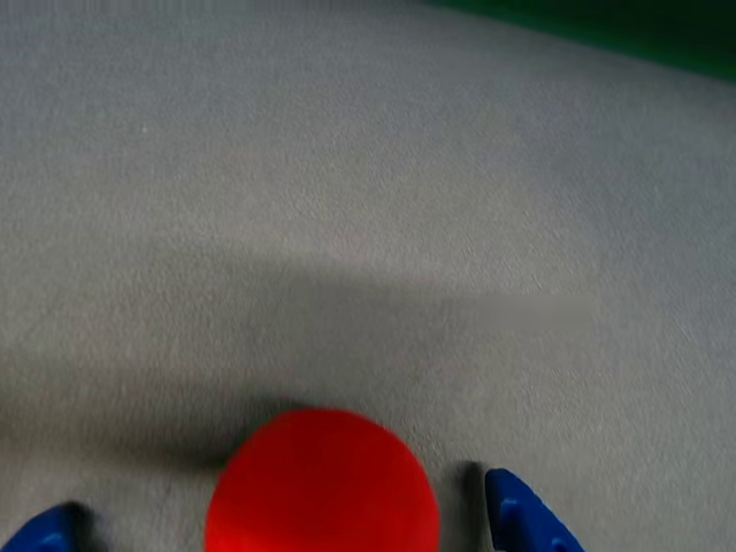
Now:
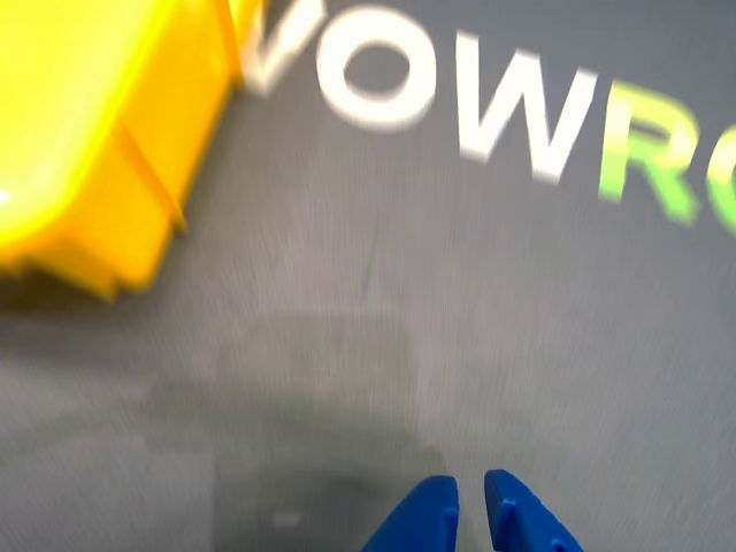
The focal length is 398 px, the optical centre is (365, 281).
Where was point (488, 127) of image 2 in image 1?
out of view
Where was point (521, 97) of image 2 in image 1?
out of view
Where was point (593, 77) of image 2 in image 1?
out of view
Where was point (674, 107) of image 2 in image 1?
out of view
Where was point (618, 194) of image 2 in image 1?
out of view
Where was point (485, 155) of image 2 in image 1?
out of view
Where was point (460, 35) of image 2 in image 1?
out of view
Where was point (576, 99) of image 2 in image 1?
out of view
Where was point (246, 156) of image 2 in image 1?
out of view
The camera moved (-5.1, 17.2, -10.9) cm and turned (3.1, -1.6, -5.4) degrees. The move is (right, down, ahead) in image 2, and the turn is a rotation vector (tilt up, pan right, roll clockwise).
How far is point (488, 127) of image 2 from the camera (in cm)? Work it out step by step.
Same point in image 1: out of view, so can't triangulate
Depth ≈ 17.4 cm
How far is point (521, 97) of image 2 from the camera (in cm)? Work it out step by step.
Same point in image 1: out of view, so can't triangulate
Depth ≈ 17.9 cm
